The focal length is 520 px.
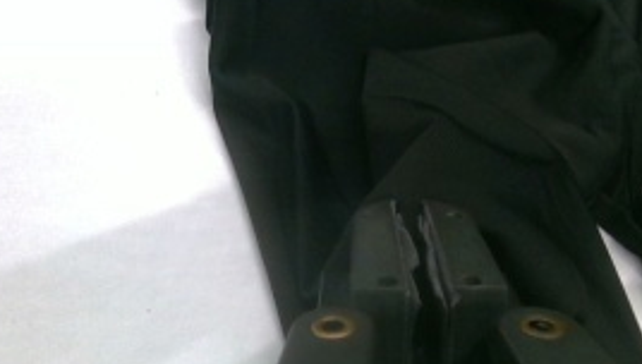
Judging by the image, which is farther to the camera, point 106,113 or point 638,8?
point 638,8

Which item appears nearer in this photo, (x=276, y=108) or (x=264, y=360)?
(x=264, y=360)

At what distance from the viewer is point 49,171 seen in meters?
0.130

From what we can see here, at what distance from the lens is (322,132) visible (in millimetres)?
164

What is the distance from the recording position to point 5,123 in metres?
0.132

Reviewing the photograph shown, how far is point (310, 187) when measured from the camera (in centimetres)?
14.7

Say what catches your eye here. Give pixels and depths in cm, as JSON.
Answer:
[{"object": "black cloth", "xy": [473, 70], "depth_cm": 20.4}]

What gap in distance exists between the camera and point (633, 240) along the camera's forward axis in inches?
7.89

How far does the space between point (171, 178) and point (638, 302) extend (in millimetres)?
176

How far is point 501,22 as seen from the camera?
0.219 meters

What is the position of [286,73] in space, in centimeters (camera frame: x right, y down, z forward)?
(-1.1, -3.5, 17.0)

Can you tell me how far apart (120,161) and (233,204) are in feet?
0.100

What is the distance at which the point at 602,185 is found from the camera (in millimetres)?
207

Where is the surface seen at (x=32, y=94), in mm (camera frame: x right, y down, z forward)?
(-73, -22, 138)

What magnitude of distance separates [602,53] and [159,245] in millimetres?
210

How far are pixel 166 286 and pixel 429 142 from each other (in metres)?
0.093

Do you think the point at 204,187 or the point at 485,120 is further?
the point at 485,120

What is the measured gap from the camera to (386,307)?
73mm
